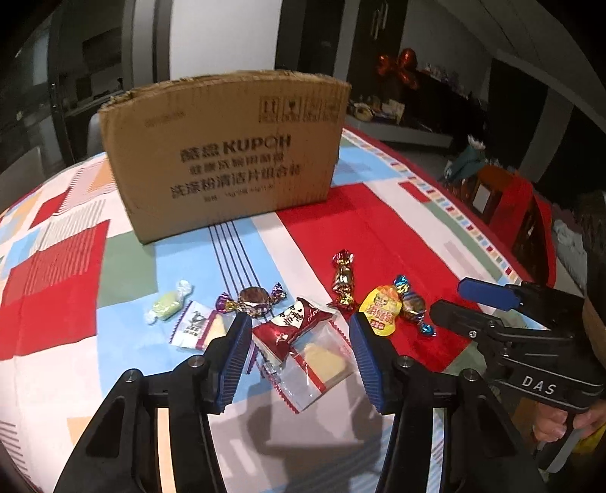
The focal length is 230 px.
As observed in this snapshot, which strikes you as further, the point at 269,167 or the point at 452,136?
the point at 452,136

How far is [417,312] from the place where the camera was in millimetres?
179

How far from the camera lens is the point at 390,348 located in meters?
0.084

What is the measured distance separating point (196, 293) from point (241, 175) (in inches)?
4.65

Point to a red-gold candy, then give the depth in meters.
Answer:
(342, 280), 0.192 meters

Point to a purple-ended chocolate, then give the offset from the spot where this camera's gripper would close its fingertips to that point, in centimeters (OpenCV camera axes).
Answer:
(253, 298), offset (-3.5, -0.4, 4.4)

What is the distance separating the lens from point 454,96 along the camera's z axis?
2264mm

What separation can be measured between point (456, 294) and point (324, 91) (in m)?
0.250

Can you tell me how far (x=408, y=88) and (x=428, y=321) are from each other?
2.962 m

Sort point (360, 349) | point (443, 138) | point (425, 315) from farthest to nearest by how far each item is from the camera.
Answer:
1. point (443, 138)
2. point (425, 315)
3. point (360, 349)

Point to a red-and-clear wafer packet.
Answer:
(323, 365)

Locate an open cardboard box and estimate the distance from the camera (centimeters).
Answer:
(227,151), 18.5 centimeters

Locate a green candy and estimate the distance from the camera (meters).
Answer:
(166, 307), 0.165 meters

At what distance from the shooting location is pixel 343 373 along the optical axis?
0.500ft

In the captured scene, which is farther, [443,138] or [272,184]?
[443,138]

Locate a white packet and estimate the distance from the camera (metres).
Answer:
(197, 325), 0.157 metres

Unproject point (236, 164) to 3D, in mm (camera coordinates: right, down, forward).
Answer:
(-59, -87, 199)

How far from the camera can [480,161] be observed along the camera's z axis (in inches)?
17.37

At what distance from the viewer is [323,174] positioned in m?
0.254

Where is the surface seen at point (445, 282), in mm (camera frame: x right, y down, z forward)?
(163, 28, 226)

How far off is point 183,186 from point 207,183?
0.023m

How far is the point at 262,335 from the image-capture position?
15.6cm

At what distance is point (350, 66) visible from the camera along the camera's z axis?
1778 mm
